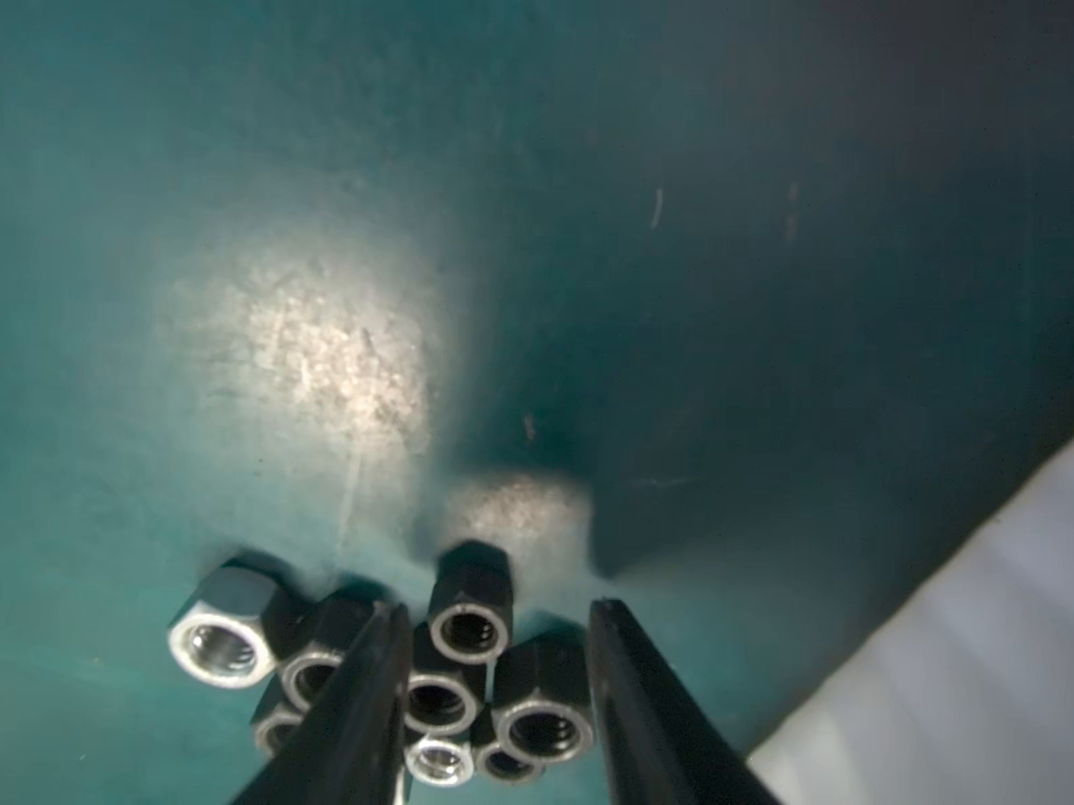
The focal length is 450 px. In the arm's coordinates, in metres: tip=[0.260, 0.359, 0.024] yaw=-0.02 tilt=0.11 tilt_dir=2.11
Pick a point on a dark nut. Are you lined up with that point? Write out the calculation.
Dark nut: pixel (541, 711)
Where the gripper would land: (490, 642)
Offset right in the picture ≈ 0.012 m
Offset up in the picture ≈ -0.017 m
Picture right, in the arm's axes = (cos(yaw), sin(yaw)) = (cos(-0.02), sin(-0.02)) = (1.000, -0.020)
Picture up, in the arm's axes = (-sin(yaw), cos(yaw)) = (0.020, 1.000)
Move = offset right * picture right + offset up * picture up = 0.012 * (1.000, -0.020) + (-0.017) * (0.020, 1.000) = (0.012, -0.017) m
Goal = tip + move = (0.260, 0.359) + (0.012, -0.017) = (0.272, 0.342) m
Distance to move = sqrt(0.012^2 + (-0.017)^2) = 0.021 m
Lined up (within 0.02 m)? 0.021 >= 0.02, so no
